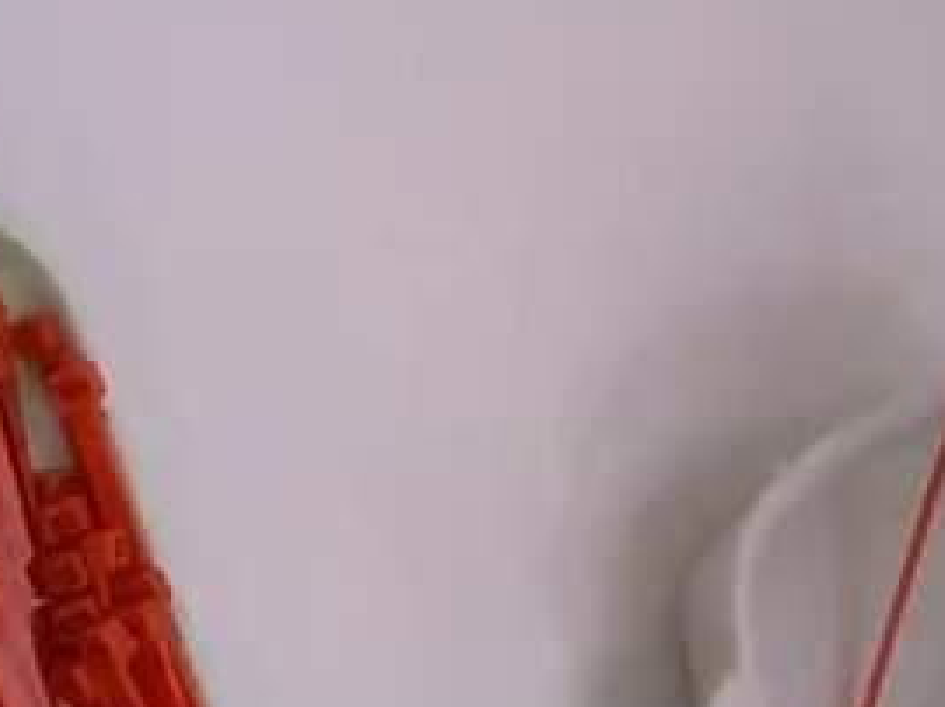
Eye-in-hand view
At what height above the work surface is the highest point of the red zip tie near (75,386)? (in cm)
2.1 centimetres.
